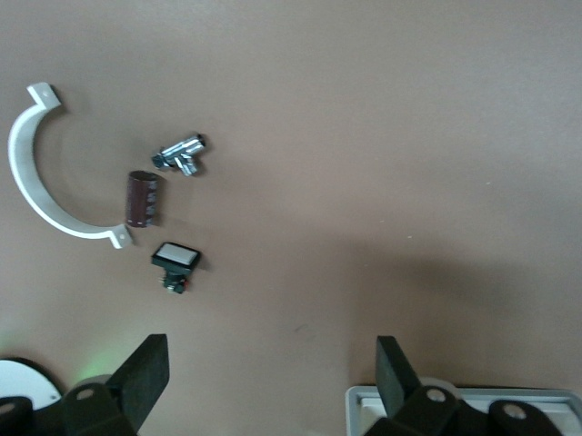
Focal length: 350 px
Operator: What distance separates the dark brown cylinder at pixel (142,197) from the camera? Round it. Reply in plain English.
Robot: It's 16 inches away.
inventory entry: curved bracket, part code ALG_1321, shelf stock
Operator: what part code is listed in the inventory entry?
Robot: the part code listed is ALG_1321.
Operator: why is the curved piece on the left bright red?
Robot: it's not red, it's white
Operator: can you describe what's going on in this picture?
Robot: a few small parts are spread out on a plain beige-grey surface, including a curved white piece, a shiny metal fitting, a dark cylinder and a small dark part with a pale rectangular face. black gripper fingers poke in from the bottom, with part of a pale tray at the lower right and a round white thing at the lower left.
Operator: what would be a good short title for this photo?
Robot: small parts scattered on a plain surface
